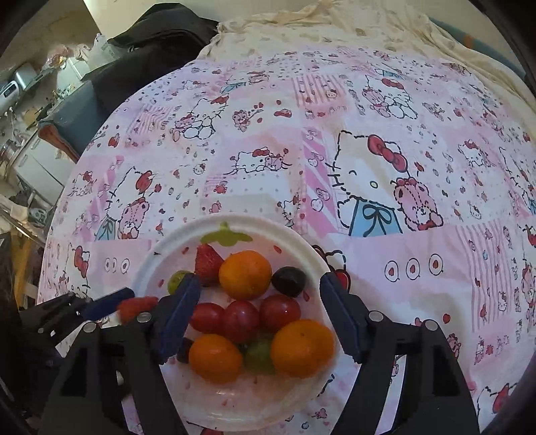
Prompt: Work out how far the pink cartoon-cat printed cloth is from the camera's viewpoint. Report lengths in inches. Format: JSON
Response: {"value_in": 7}

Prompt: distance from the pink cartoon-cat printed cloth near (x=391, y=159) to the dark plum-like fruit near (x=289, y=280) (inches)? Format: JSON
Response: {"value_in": 7}

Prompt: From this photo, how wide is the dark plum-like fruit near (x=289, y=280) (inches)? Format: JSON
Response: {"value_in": 1}

